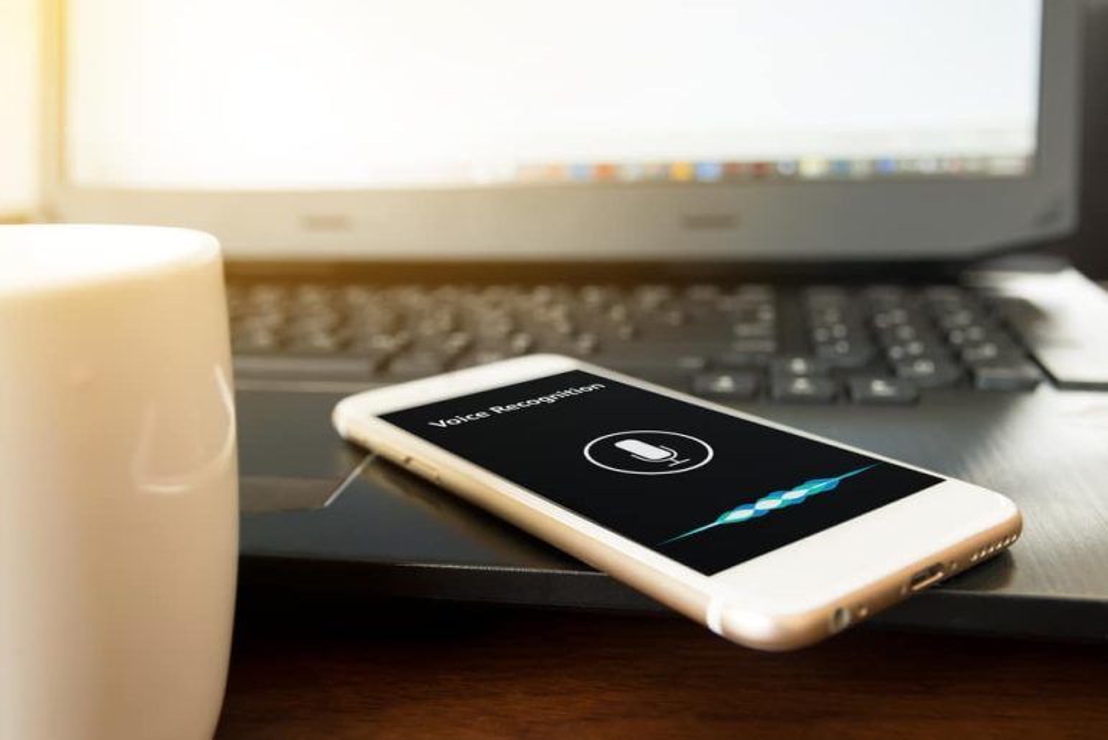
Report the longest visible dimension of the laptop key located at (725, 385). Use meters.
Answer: Estimated 0.017 meters.
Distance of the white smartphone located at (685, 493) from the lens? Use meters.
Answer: 0.312 meters.
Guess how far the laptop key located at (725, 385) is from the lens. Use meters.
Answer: Estimated at 0.393 meters.
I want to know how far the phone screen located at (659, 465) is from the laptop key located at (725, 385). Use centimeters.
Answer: Straight line: 7.2 centimeters.
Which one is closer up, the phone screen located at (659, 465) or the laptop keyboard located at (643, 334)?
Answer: That's the phone screen.
